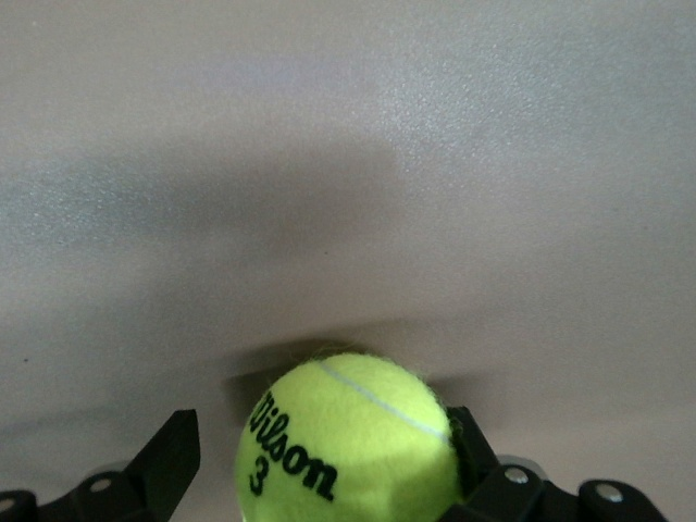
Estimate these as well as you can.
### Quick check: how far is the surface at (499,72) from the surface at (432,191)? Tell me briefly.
Around 0.042 meters, point to point.

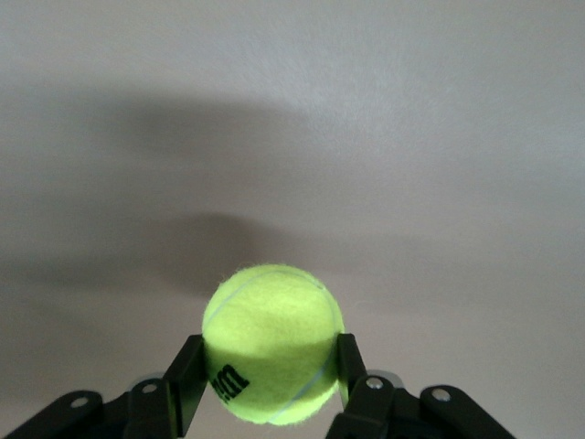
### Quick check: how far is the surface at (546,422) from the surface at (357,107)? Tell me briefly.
Around 0.361 meters, point to point.

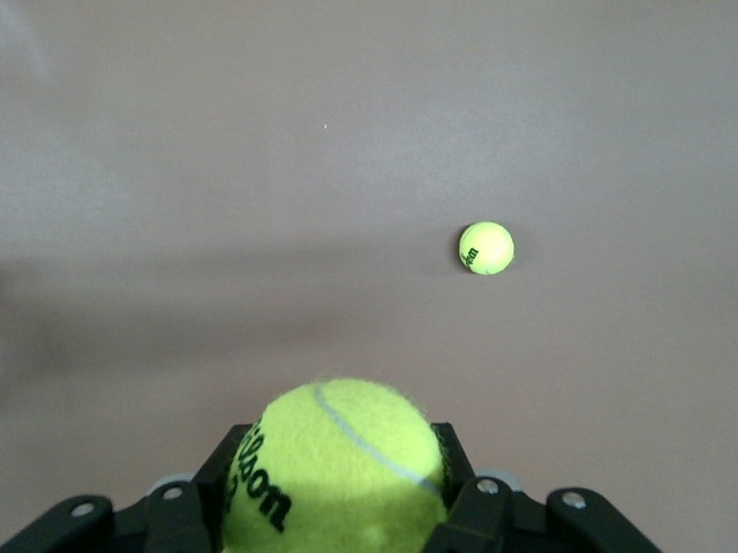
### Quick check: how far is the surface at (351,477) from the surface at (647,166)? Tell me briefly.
Around 0.633 meters, point to point.

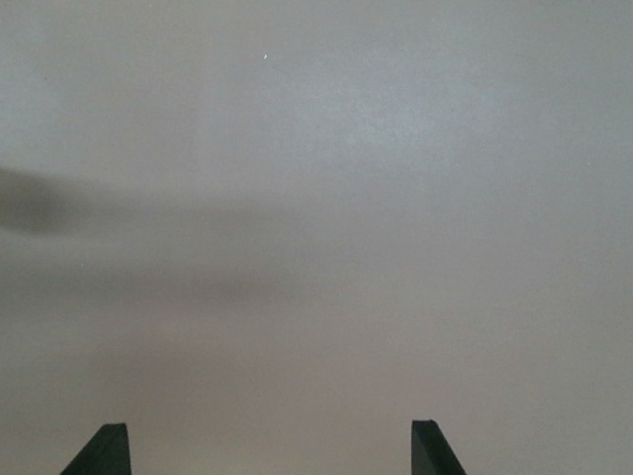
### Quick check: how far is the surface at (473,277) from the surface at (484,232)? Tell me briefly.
Around 0.064 meters, point to point.

